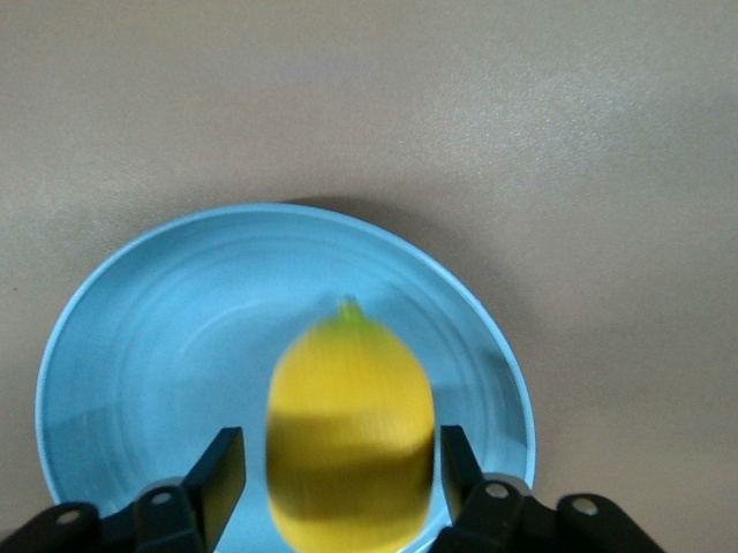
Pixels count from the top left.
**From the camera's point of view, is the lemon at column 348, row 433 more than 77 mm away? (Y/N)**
Y.

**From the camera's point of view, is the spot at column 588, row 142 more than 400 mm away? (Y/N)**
N.

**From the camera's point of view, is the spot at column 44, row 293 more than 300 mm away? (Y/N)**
N.

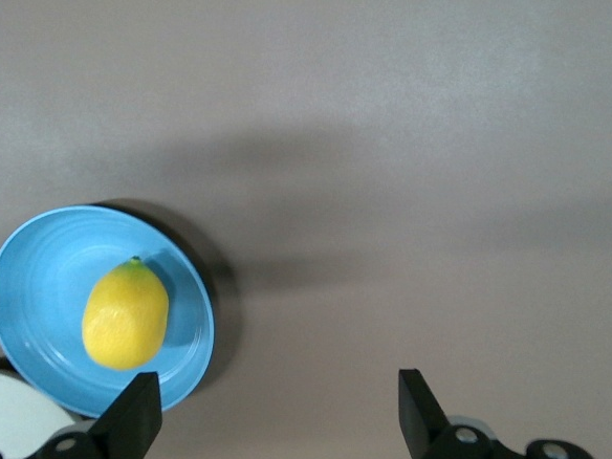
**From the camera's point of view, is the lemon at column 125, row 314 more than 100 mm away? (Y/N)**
Y.

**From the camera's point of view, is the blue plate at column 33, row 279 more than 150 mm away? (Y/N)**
Y.

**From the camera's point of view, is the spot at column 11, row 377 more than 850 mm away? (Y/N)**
N.

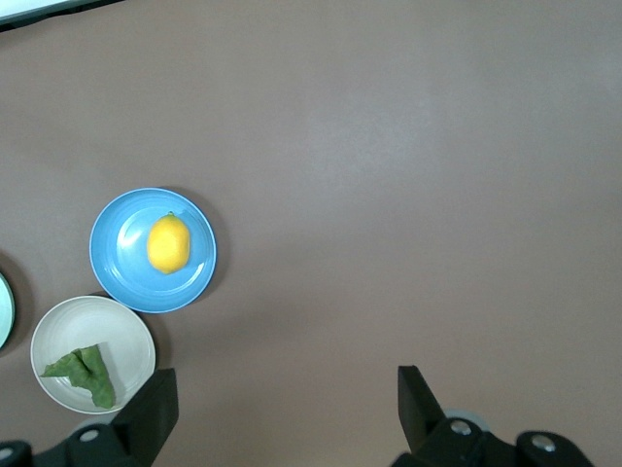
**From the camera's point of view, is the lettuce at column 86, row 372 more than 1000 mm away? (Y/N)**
N.

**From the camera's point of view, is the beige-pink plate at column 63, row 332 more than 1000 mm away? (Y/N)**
N.

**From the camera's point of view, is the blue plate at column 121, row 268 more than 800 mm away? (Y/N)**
N.

